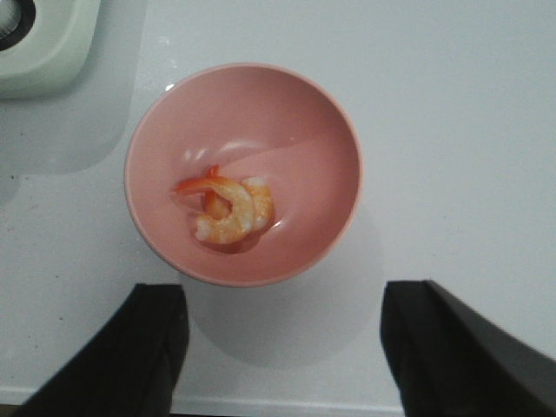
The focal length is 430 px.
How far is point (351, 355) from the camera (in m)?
0.271
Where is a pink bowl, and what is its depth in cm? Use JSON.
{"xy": [254, 119], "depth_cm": 29.3}
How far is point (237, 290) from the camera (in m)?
0.285
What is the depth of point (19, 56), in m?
0.265
